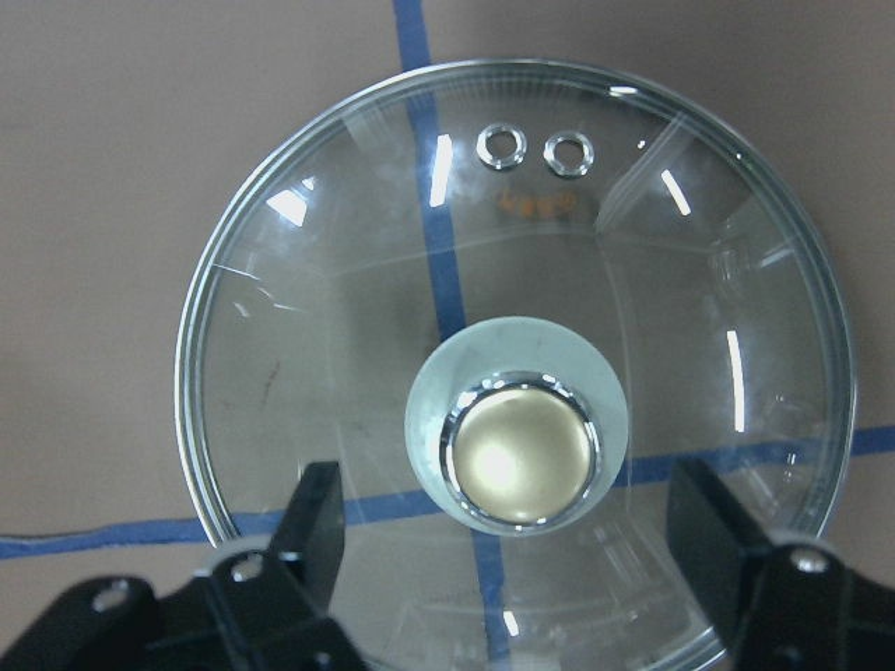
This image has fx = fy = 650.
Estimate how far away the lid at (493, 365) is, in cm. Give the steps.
Real size ≈ 24.4 cm
Edges: (178, 363), (851, 368)
Size in the image = √((851 − 178)² + (368 − 363)²) = 673 px
Distance from the camera = focal length × real size ÷ size in the image = 650 × 24.4 ÷ 673 = 23.6 cm
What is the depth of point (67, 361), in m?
0.241
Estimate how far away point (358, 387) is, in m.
0.240
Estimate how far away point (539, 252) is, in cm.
23.4
